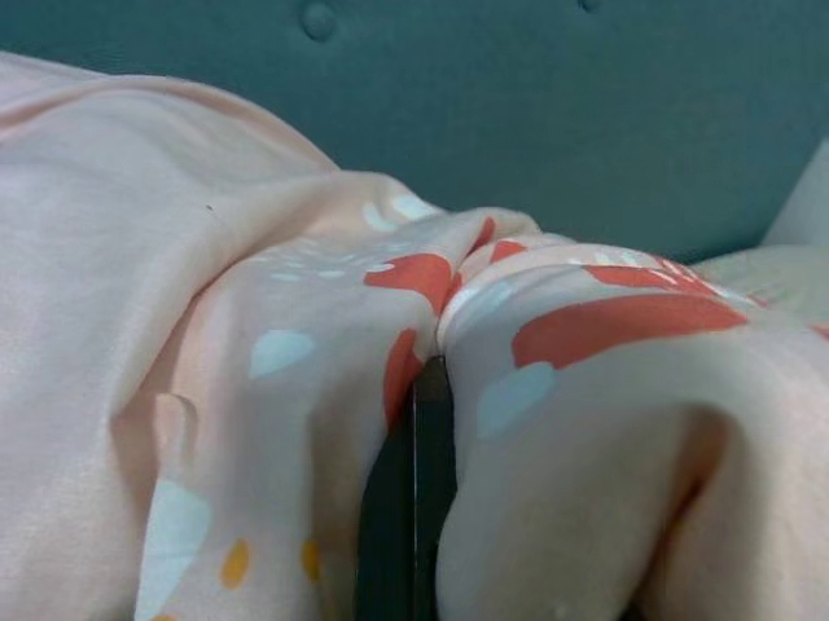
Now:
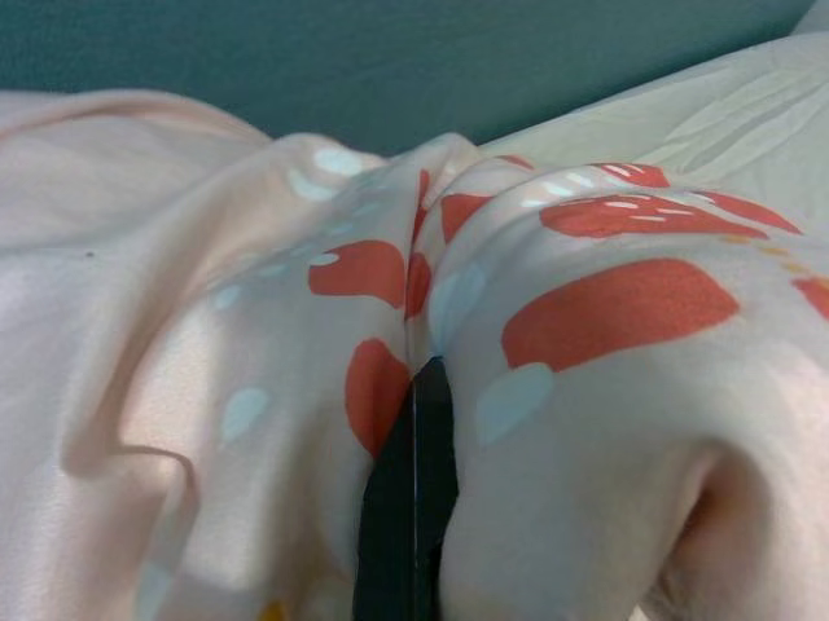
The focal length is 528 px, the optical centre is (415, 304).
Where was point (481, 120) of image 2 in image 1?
hidden
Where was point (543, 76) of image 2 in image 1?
hidden
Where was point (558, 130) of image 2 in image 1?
hidden
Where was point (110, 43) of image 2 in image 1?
hidden
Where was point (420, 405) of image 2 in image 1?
on the gripper
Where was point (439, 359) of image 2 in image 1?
on the gripper
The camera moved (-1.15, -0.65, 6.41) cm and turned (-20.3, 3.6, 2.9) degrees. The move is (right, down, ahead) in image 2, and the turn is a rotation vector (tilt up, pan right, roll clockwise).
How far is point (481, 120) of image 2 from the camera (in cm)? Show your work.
Match in image 1: hidden, so can't triangulate
Depth ≈ 43.8 cm
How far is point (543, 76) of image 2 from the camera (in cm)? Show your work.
Match in image 1: hidden, so can't triangulate
Depth ≈ 43.5 cm
